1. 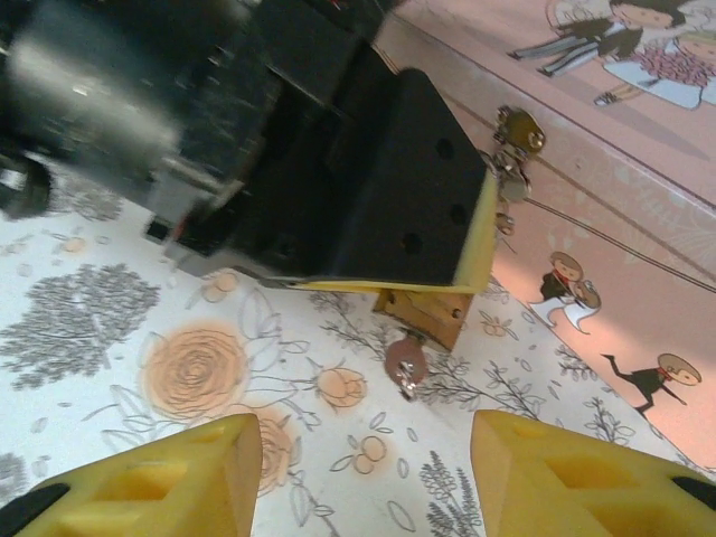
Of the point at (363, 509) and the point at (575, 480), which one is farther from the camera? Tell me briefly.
The point at (363, 509) is the farther one.
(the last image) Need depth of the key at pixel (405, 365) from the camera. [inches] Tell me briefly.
The camera is 5.5 inches from the key at pixel (405, 365).
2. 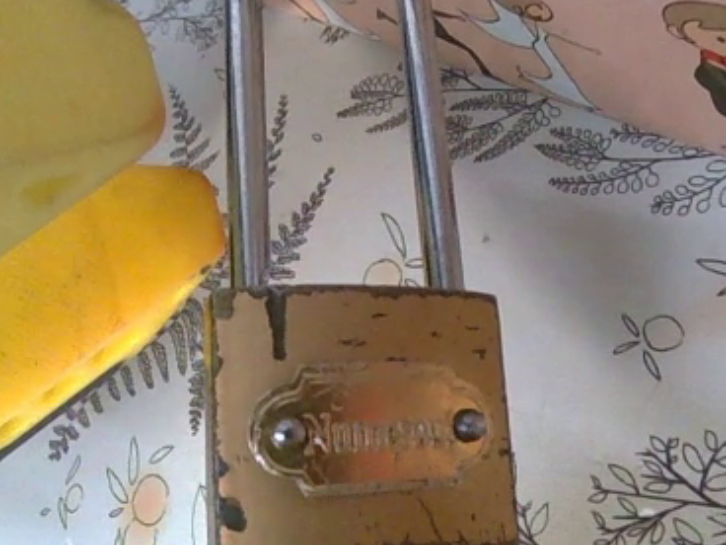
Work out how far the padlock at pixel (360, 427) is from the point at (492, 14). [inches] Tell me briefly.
About 3.1 inches.
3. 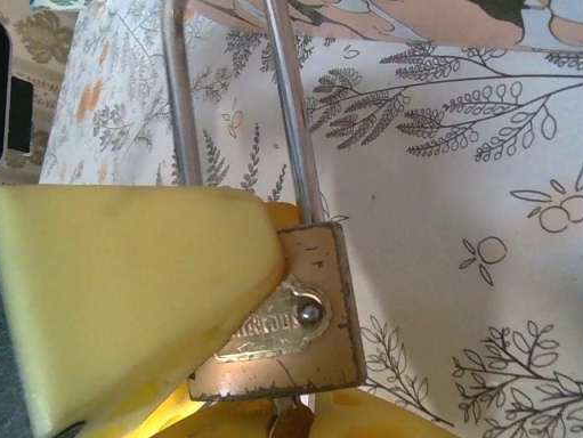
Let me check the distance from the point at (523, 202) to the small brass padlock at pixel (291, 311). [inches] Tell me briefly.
roughly 2.0 inches
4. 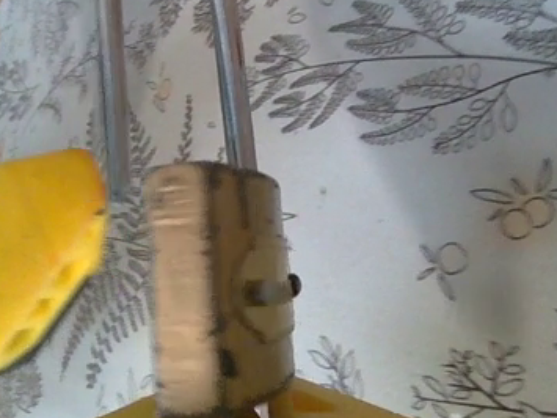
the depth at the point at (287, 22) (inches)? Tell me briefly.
The camera is 6.1 inches from the point at (287, 22).
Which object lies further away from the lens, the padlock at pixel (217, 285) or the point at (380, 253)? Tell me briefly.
Looks like the point at (380, 253).
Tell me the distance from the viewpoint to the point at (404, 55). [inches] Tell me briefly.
Its depth is about 4.9 inches.
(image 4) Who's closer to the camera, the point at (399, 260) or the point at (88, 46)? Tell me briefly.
The point at (399, 260) is the nearer one.
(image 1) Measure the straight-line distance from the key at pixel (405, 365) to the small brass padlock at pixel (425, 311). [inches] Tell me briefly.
I'd say 0.7 inches.
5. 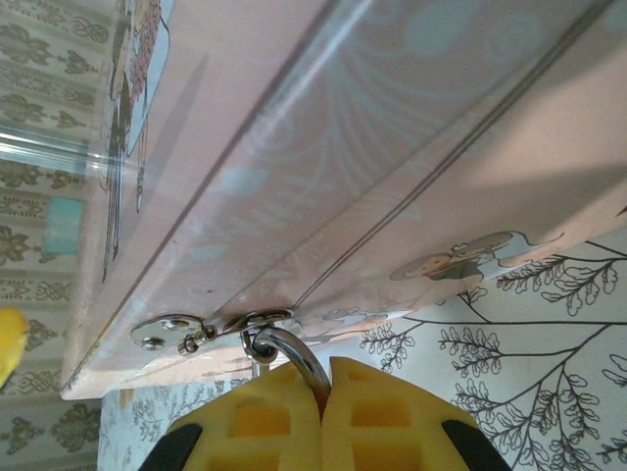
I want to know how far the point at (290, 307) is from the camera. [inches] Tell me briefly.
3.5 inches or so.
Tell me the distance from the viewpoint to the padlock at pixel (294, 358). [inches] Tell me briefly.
It's about 3.2 inches away.
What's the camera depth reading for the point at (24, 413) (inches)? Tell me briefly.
Maybe 22.1 inches.
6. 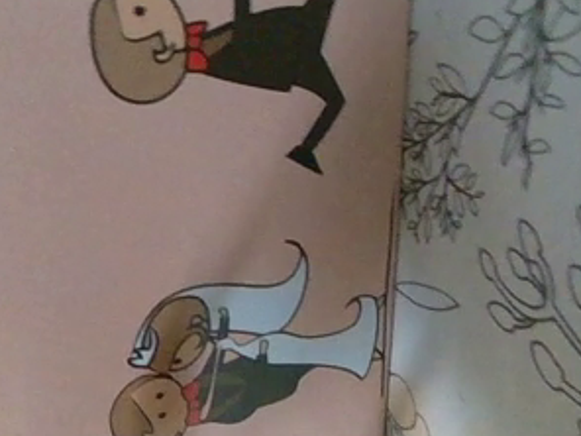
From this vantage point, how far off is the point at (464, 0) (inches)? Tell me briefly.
Close to 3.3 inches.
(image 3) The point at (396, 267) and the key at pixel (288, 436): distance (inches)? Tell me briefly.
My estimate is 1.9 inches.
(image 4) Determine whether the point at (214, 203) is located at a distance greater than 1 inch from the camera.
yep
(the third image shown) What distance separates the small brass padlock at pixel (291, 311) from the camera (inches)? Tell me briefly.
The small brass padlock at pixel (291, 311) sits about 2.7 inches away.
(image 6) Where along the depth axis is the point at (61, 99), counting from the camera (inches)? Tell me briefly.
3.0 inches, roughly.
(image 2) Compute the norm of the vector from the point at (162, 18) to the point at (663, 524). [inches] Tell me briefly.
They're about 7.4 inches apart.
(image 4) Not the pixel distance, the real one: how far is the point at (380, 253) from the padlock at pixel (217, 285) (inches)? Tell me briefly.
approx 2.3 inches
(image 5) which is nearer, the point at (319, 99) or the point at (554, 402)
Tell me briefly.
The nearer one is the point at (319, 99).
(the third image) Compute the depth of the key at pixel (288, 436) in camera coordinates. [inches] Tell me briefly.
It's about 2.8 inches away.
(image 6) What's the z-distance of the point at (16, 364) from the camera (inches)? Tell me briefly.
3.4 inches.
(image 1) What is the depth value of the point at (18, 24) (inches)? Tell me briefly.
Maybe 3.0 inches.
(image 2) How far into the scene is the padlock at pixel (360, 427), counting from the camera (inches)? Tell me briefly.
Its depth is about 2.7 inches.
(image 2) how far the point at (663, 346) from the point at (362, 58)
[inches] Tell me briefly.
~3.7 inches
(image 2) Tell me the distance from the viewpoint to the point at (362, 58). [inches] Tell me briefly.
About 6.7 inches from the camera.
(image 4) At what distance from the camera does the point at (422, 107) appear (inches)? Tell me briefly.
It's 4.7 inches away.
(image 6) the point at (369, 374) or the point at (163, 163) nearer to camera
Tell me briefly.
It's the point at (163, 163).
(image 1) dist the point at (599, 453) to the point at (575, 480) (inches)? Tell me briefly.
They're about 0.3 inches apart.
